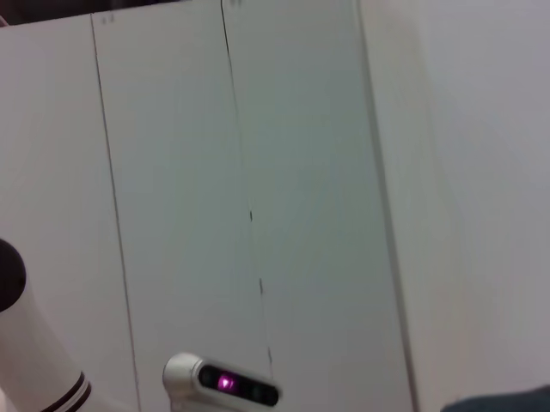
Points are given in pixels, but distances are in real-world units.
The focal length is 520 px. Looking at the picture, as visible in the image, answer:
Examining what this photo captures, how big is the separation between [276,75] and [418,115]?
1.546ft

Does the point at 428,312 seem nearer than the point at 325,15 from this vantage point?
Yes

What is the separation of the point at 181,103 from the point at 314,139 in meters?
0.369

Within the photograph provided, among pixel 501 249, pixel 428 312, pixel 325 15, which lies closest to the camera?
pixel 501 249

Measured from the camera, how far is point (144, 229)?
1.370 meters

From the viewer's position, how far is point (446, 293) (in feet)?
3.525

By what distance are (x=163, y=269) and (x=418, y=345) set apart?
0.674 metres

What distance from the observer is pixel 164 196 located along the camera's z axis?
54.31 inches

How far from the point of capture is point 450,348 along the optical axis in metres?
1.093

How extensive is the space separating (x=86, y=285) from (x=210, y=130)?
51.9cm

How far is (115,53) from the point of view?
140.5 centimetres

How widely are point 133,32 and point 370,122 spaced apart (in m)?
0.685

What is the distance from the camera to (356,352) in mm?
1364

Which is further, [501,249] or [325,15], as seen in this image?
[325,15]

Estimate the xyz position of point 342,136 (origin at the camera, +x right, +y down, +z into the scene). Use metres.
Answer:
(0.168, -0.195, 1.417)

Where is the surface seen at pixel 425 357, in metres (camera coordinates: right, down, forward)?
(0.343, 0.355, 1.242)

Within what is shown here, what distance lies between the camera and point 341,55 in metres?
1.435

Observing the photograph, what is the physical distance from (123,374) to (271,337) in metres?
0.388

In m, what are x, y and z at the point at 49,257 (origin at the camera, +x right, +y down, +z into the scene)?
(-0.597, 0.126, 1.353)

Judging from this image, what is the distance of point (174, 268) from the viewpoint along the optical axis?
53.83 inches

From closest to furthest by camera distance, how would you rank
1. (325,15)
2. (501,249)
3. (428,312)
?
(501,249) < (428,312) < (325,15)

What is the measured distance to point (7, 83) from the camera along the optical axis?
1386 millimetres
